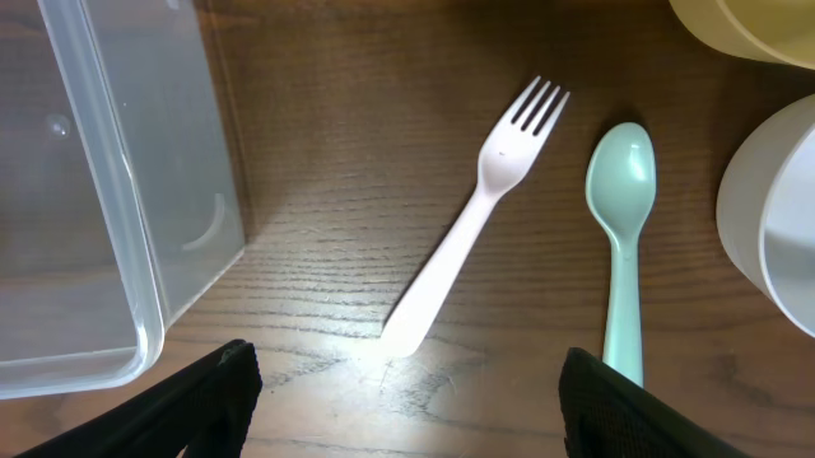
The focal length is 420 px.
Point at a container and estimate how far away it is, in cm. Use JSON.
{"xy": [122, 230], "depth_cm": 11.7}
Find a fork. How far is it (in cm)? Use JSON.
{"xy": [513, 144], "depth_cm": 20.0}
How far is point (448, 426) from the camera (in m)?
0.25
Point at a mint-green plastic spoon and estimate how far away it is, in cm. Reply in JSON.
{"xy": [620, 178], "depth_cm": 19.7}
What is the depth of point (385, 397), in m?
0.24
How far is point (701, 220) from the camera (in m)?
0.21
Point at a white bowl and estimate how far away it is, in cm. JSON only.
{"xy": [765, 205], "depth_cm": 16.2}
